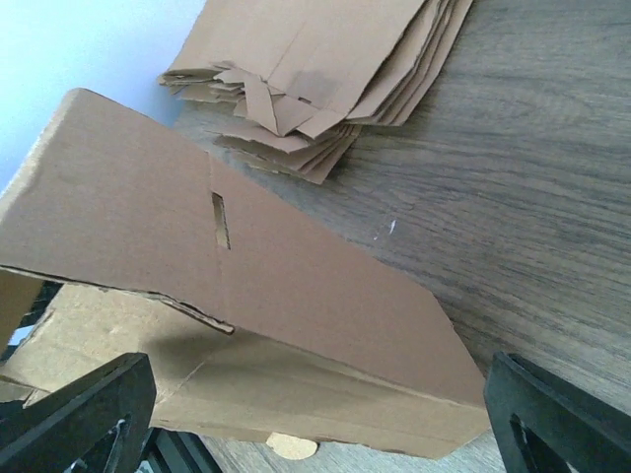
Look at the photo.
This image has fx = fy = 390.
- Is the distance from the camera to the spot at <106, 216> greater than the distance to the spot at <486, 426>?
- No.
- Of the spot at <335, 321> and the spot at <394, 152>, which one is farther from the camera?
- The spot at <394, 152>.
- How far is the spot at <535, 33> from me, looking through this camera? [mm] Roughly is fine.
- 292 mm.
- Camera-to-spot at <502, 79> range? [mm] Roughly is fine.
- 297 mm.
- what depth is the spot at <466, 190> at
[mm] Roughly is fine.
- 285 mm.
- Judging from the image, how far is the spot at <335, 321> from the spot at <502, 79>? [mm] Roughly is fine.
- 260 mm.
